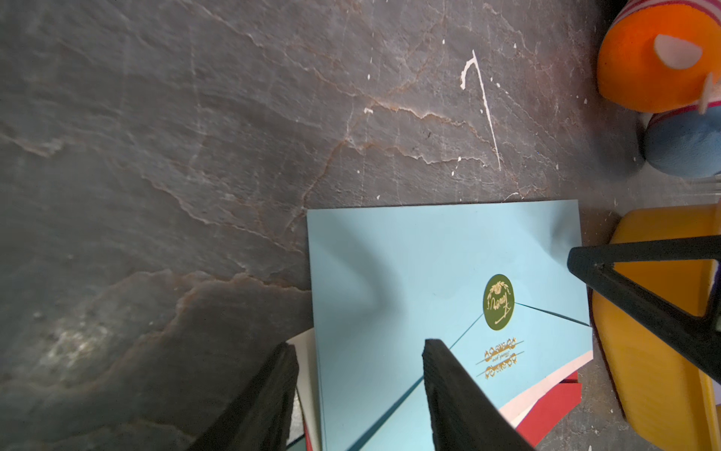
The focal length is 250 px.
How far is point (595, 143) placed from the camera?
0.780 ft

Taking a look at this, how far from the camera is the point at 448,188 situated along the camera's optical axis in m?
0.142

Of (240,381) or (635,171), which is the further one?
(635,171)

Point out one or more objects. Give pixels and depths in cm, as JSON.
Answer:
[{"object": "mustard-yellow storage box", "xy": [656, 371], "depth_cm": 20.7}, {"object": "blue envelope", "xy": [410, 265], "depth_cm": 12.4}]

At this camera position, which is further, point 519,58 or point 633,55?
point 633,55

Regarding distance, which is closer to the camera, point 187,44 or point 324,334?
point 187,44

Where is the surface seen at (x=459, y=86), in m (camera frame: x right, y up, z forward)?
(0.057, 0.070, 0.145)

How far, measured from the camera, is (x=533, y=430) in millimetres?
166

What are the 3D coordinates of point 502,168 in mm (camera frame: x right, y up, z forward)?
(94, 29, 166)

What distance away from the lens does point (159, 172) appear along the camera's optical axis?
0.258ft

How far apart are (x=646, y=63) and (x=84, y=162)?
335 mm

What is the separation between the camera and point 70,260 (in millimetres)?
69

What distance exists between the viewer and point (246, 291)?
9.1cm

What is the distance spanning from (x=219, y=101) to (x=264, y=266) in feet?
0.185

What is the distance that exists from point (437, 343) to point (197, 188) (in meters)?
0.096

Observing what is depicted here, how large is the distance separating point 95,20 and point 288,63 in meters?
0.054

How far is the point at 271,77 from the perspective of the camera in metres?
0.095

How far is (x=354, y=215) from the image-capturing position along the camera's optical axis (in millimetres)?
111
